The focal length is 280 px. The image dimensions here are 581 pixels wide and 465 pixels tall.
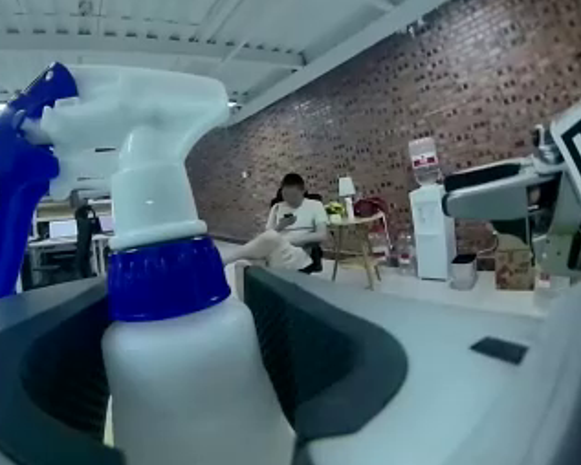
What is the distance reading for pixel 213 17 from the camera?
2108mm

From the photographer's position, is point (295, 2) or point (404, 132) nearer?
point (295, 2)

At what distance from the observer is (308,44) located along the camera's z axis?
3.24 m

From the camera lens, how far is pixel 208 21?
2146 mm

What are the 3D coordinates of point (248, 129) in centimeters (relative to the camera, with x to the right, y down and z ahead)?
(-69.2, -184.5, 478.7)

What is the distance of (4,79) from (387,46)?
4679mm

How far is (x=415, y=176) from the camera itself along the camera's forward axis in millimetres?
2739

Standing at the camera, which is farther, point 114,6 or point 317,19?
point 317,19

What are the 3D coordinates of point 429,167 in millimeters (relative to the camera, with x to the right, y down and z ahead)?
(1308, -522, 2615)

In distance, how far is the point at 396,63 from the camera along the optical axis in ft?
8.76

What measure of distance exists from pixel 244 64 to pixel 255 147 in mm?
1607

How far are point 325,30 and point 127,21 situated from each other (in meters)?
2.39

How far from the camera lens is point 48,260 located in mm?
2581

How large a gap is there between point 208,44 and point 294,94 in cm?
158.8

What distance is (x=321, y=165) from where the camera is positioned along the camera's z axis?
3.81 m

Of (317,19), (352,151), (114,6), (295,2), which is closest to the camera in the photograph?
(114,6)

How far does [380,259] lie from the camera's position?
328.1 cm
